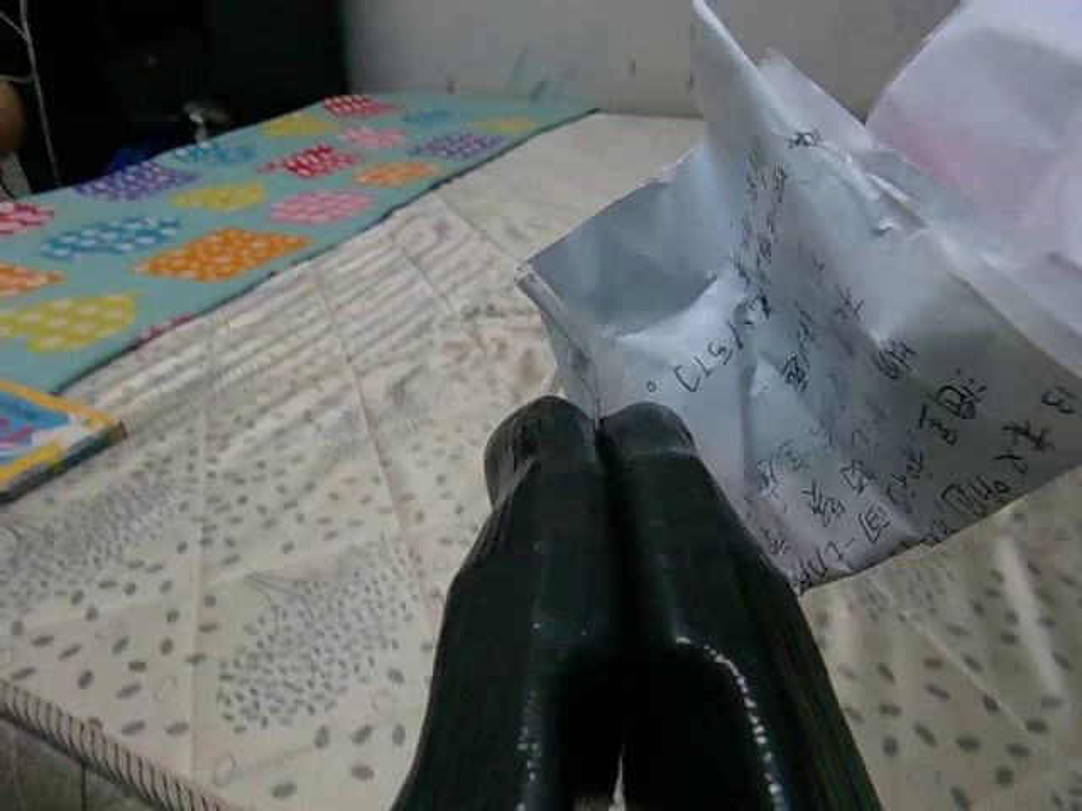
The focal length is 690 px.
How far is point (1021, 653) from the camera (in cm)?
29.2
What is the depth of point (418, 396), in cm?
47.4
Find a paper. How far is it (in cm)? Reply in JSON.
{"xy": [869, 381], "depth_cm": 9.3}
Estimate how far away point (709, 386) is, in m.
0.13
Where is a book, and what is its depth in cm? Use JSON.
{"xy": [51, 431], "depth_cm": 43.8}
